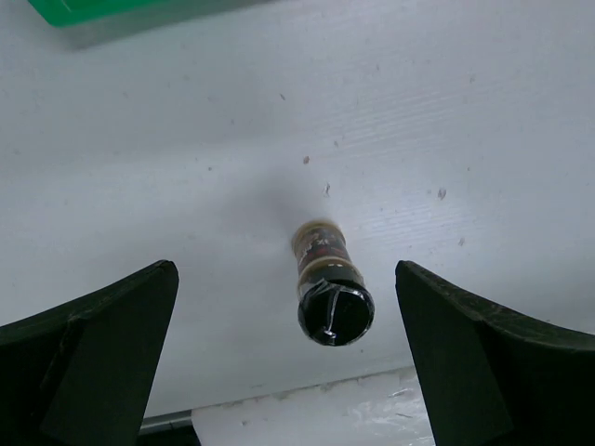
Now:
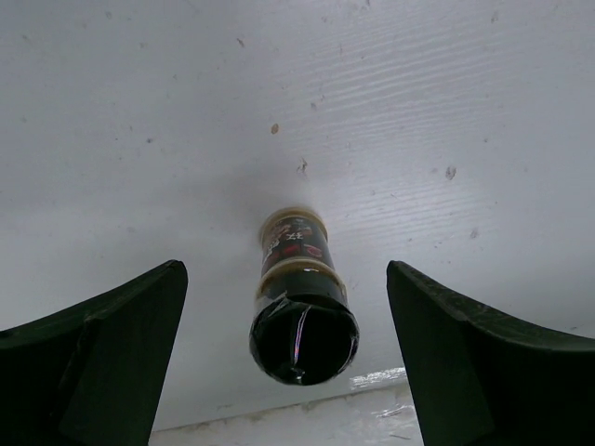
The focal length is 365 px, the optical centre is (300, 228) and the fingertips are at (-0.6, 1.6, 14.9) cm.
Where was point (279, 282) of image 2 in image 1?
[316, 273]
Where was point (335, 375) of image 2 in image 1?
[358, 337]
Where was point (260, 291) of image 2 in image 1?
[302, 279]
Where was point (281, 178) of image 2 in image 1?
[309, 197]
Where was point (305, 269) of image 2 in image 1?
[334, 264]
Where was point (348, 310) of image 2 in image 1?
[366, 290]
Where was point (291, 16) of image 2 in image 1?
[320, 78]
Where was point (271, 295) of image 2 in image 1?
[312, 281]
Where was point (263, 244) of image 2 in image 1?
[296, 248]
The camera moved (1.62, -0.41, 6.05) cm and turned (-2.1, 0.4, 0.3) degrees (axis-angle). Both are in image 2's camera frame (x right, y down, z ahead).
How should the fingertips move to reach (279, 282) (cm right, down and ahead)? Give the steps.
Same point in image 1: (316, 273)
Lens distortion: small
With the camera's turn undone = (316, 273) rotated by (2.1, -0.4, -0.3) degrees = (314, 259)
Shift in x = 314 - 279 = 35 px
Pixels from centre = 314 - 300 = 14 px
Depth = (focal length * move right - pixels from centre * move ahead) / shift = (365 * 1.62 - 14 * 6.05) / 35 = (591.3 - 84.7) / 35 = 506.6 / 35 = 14.5 cm
Right of the camera = (x - centre x) * depth / focal length = (279 - 300) * 14.5 / 365 = -0.8 cm
Down from the camera = (y - centre y) * depth / focal length = (282 - 228) * 14.5 / 365 = 2.1 cm
From the fingertips = (right, down, depth) - fingertips = (-0.8, 2.1, 14.5) - (-0.6, 1.6, 14.9) = (-0.2, 0.5, -0.4) cm
Would closing now pinch that exact spot? yes
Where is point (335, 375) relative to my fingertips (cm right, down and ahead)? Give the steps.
Same point in image 1: (358, 337)
Lens distortion: small
With the camera's turn undone = (358, 337) rotated by (2.1, -0.4, -0.3) degrees = (355, 322)
Shift in y = 322 - 375 = -53 px
Pixels from centre = 322 - 228 = 94 px
Depth = (focal length * move down - pixels from centre * move ahead) / shift = (365 * (-0.41) - 94 * 6.05) / (-53) = (-149.65 - 568.7) / (-53) = -718.35 / (-53) = 13.6 cm
Right of the camera = (x - centre x) * depth / focal length = (335 - 300) * 13.6 / 365 = 1.3 cm
Down from the camera = (y - centre y) * depth / focal length = (375 - 228) * 13.6 / 365 = 5.5 cm
From the fingertips = (right, down, depth) - fingertips = (1.3, 5.5, 13.6) - (-0.6, 1.6, 14.9) = (1.9, 3.9, -1.3) cm
Would closing now pinch that exact spot? maybe
